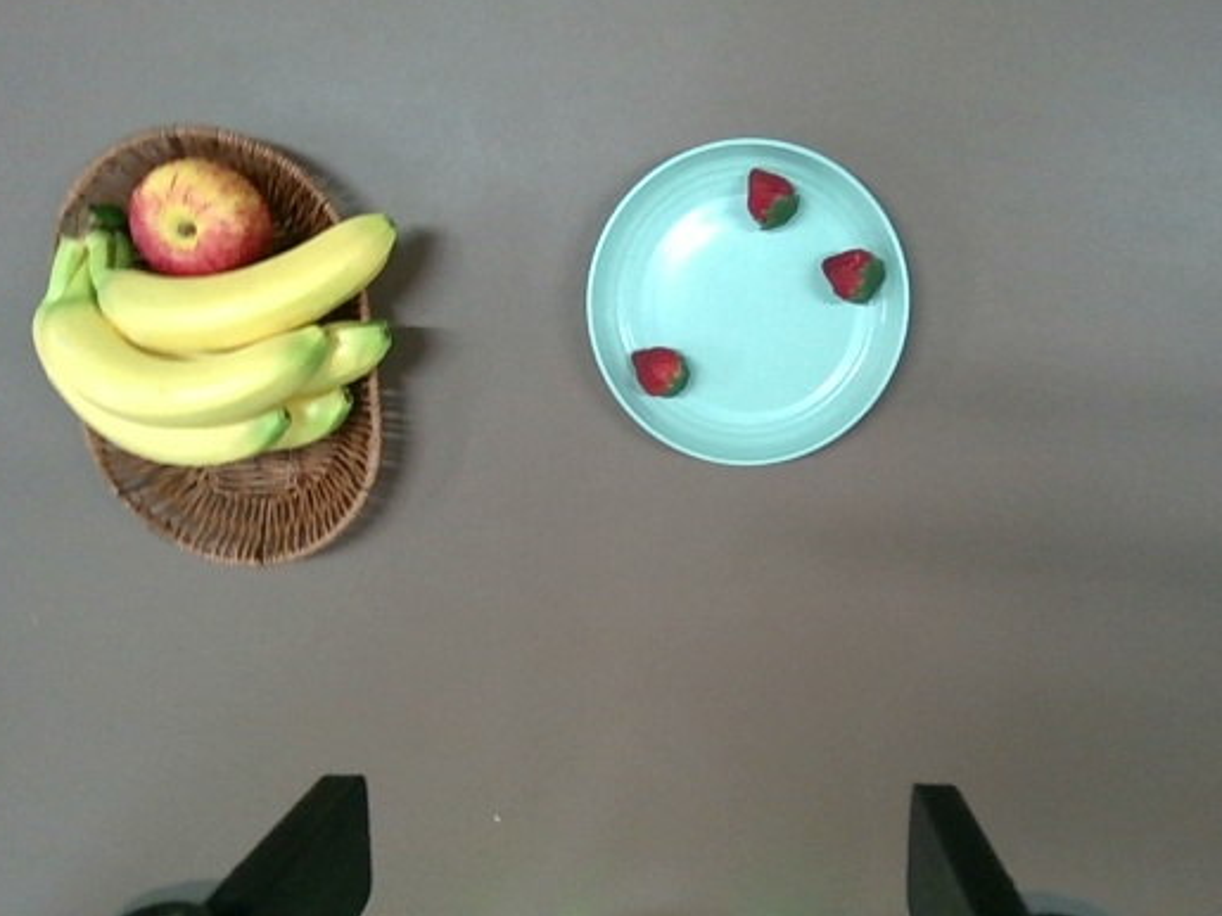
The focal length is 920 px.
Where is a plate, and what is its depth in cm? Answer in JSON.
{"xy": [788, 359], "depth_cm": 59.5}
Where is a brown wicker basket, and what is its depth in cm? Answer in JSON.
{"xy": [281, 504], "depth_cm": 63.3}
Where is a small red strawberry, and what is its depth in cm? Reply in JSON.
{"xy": [660, 371], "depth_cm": 57.6}
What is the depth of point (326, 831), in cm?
13.3
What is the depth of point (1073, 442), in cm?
60.2
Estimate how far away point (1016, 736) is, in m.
0.658
